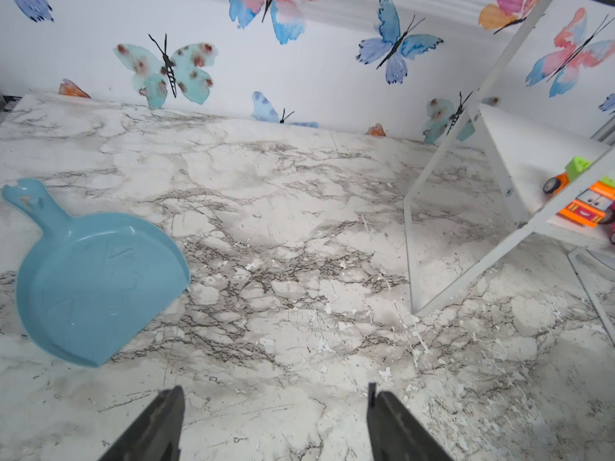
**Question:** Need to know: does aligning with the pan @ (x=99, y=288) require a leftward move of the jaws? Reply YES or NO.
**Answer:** YES

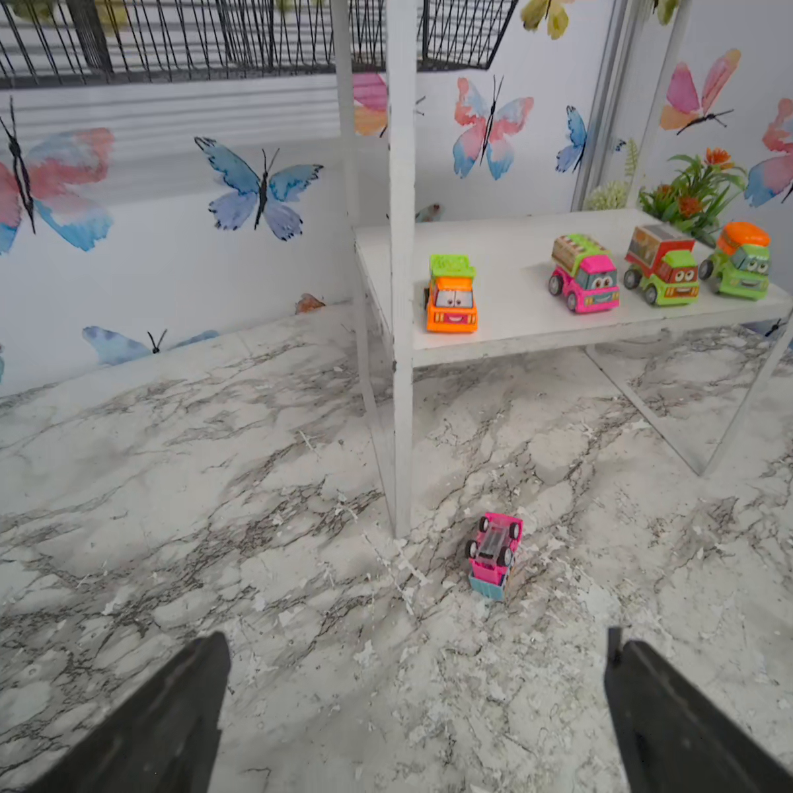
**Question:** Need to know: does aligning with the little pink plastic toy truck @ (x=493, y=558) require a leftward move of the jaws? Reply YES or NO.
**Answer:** NO

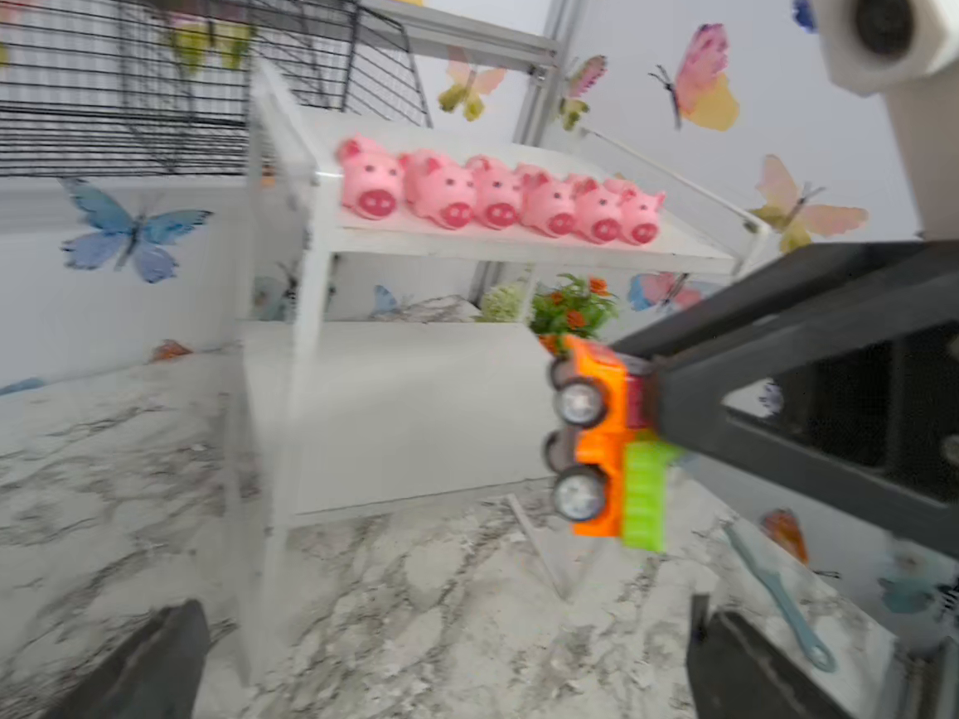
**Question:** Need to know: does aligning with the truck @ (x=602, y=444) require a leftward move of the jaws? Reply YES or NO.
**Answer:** NO

